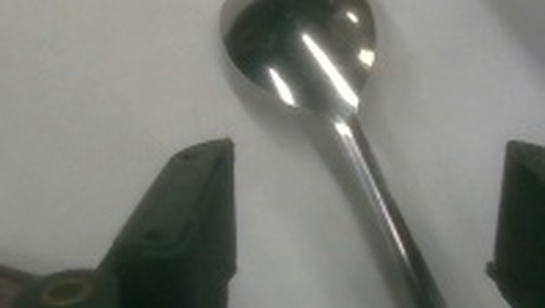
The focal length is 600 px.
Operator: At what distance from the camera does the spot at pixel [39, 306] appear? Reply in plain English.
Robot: About 7 cm.
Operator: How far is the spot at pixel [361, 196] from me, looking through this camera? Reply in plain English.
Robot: I'd say 15 cm.
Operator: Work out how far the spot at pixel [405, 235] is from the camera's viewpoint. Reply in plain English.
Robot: Close to 14 cm.
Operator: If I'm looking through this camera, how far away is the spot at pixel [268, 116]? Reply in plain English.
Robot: About 15 cm from the camera.
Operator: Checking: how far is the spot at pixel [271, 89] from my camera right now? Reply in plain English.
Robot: Approximately 15 cm.
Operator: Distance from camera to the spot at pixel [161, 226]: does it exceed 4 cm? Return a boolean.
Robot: True
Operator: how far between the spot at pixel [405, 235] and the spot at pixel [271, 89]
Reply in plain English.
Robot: Estimated: 5 cm.
